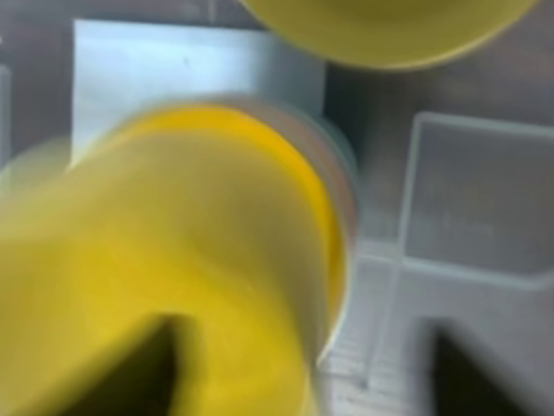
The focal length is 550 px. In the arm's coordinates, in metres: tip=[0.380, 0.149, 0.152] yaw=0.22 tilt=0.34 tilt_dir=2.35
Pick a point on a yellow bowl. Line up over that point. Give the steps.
Yellow bowl: at (391, 16)
Where the gripper would land: (363, 188)
Error right in the image ≈ 0.011 m
Error up in the image ≈ 0.072 m
Image right, in the arm's axes = (cos(yaw), sin(yaw)) = (cos(0.22), sin(0.22)) = (0.976, 0.218)
Image up, in the arm's axes = (-sin(yaw), cos(yaw)) = (-0.218, 0.976)
Move = error right × image right + error up × image up = 0.011 × (0.976, 0.218) + 0.072 × (-0.218, 0.976) = (-0.005, 0.073) m
Goal = tip + move = (0.380, 0.149) + (-0.005, 0.073) = (0.375, 0.222) m
Distance to move = √((-0.005)² + 0.073²) = 0.073 m
Lined up before moving (within 0.02 m)? 0.073 ≥ 0.02, so no
